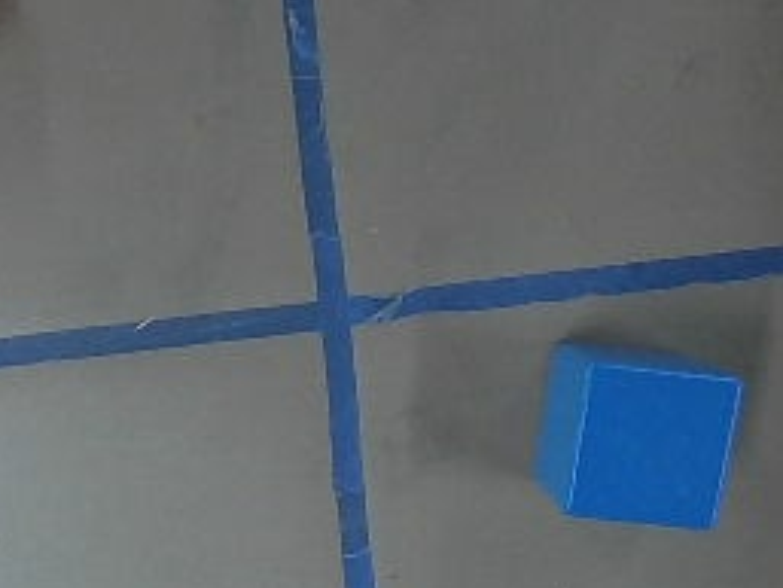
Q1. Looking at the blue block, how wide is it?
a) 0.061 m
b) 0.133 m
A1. a)

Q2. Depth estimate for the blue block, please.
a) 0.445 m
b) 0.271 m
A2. a)

